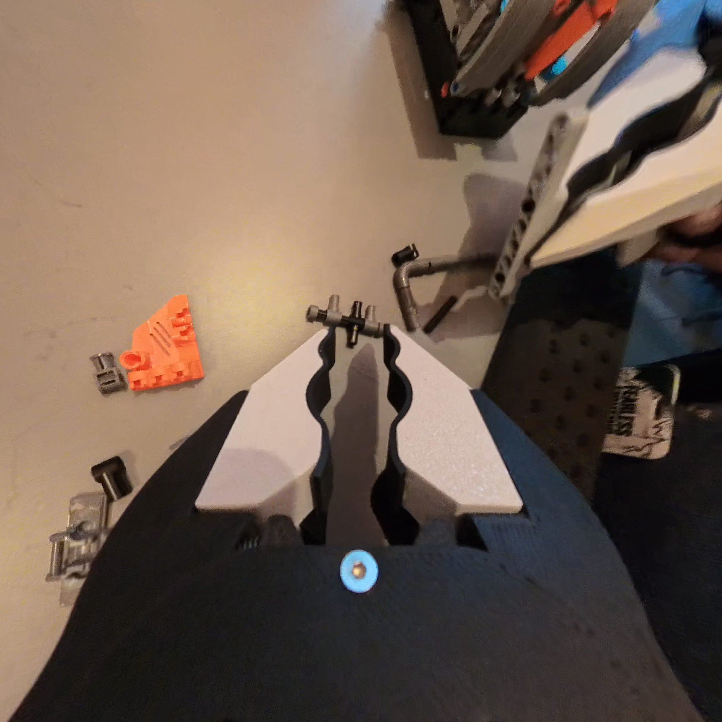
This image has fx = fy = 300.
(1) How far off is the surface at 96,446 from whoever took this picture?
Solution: 4.8 inches
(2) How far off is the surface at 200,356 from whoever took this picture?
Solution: 5.5 inches
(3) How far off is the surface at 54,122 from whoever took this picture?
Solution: 5.0 inches
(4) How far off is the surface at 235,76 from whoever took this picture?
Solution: 6.2 inches
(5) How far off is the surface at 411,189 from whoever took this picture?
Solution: 7.6 inches
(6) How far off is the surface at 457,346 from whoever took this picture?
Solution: 7.6 inches
